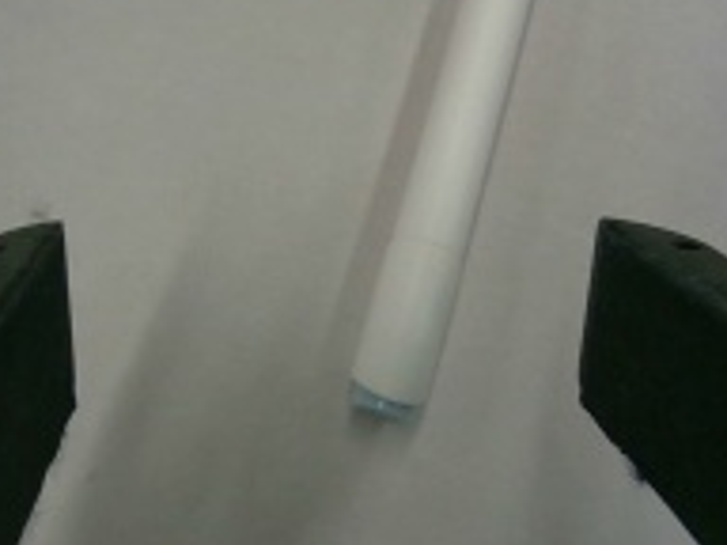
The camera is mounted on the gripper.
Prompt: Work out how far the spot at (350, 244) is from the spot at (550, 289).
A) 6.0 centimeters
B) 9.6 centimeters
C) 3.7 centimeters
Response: C)

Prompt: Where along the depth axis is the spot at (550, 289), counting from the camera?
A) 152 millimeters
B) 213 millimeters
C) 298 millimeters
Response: A)

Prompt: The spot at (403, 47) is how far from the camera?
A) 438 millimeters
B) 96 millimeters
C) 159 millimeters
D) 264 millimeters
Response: C)

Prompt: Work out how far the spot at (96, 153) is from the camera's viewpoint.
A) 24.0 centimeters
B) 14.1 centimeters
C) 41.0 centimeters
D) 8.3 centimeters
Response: B)

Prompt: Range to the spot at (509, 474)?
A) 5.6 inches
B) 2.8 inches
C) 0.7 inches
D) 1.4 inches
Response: A)

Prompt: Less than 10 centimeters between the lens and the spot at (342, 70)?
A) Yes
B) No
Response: B)

